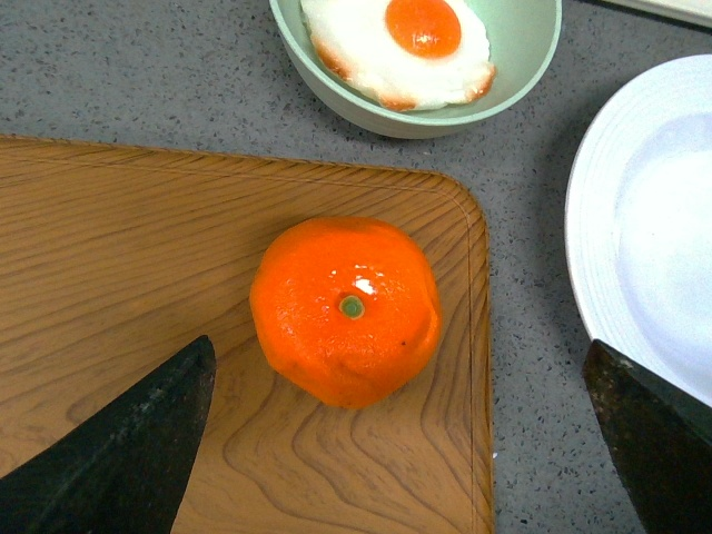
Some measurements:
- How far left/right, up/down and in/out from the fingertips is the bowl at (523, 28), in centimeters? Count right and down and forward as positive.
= [7.4, -6.3, 17.2]
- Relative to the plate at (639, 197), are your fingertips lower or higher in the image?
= lower
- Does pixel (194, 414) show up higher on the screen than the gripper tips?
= no
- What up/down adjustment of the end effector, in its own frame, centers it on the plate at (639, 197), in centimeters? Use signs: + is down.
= 2.0
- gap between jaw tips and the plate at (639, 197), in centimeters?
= 21.9
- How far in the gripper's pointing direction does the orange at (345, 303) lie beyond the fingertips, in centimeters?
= 4.3
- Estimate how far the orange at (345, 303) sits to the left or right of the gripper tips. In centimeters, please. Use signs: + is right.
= -1.3
